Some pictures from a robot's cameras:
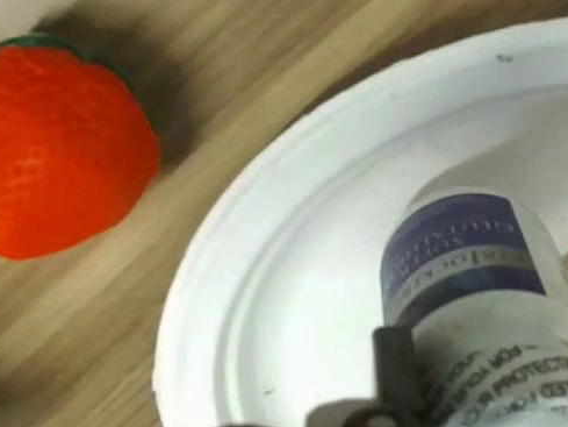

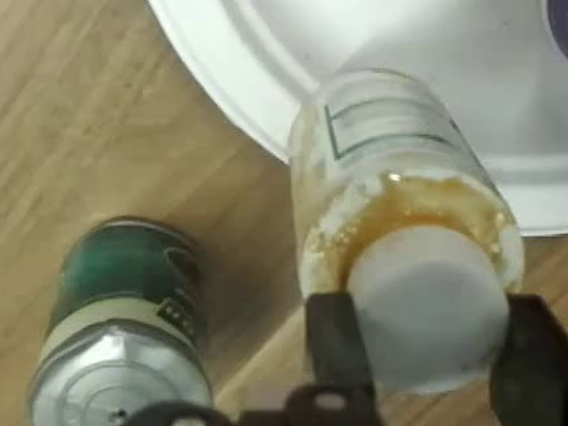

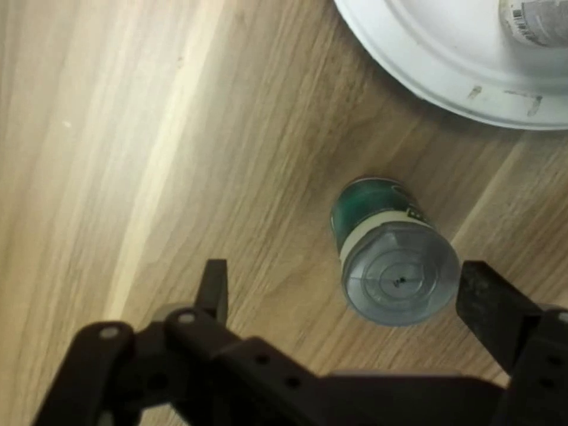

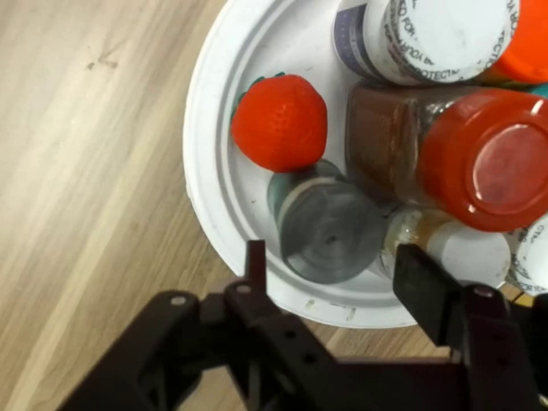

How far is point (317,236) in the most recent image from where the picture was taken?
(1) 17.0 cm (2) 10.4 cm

1

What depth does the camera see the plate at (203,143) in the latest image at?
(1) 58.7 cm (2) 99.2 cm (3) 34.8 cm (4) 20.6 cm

4

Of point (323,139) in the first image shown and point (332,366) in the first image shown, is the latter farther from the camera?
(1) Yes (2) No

1

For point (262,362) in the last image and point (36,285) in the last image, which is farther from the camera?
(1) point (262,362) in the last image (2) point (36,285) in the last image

2

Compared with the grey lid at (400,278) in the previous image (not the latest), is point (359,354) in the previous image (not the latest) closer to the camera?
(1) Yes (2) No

2

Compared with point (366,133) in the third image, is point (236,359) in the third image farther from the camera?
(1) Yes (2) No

2

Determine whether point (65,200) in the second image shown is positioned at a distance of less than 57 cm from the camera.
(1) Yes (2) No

1

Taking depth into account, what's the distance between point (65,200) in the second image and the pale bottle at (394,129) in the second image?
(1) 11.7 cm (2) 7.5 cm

1

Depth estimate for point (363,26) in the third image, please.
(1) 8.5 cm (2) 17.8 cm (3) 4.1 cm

2

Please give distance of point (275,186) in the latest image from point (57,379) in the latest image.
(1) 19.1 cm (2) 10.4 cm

1

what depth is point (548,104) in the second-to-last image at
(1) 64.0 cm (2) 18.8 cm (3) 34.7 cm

2

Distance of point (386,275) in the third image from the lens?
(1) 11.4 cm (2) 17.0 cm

2

